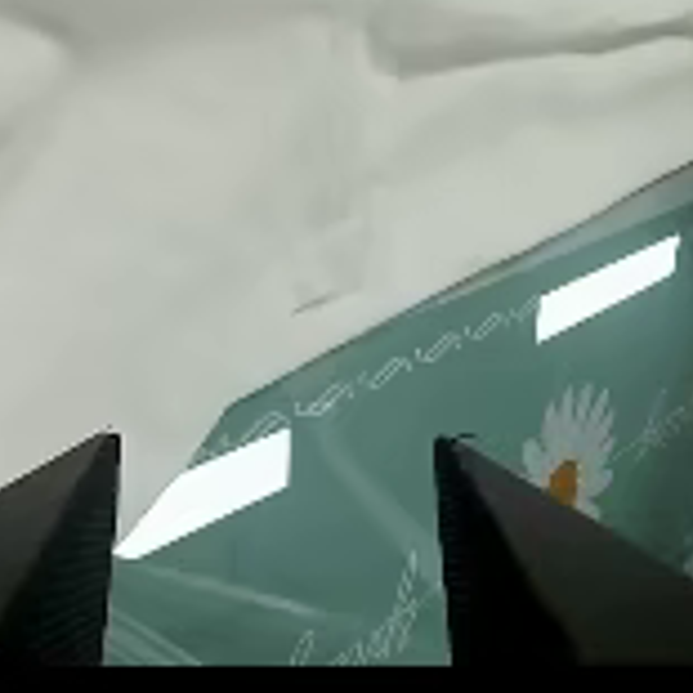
- measured distance point (78, 257) to point (283, 516) (cm): 14.0
- measured distance point (574, 324) to point (64, 42) (cm): 32.5
- measured distance point (391, 149) to point (230, 283) (cm): 8.6
- measured depth of point (230, 283) (cm): 33.4
- point (391, 149) depth value (cm): 38.0
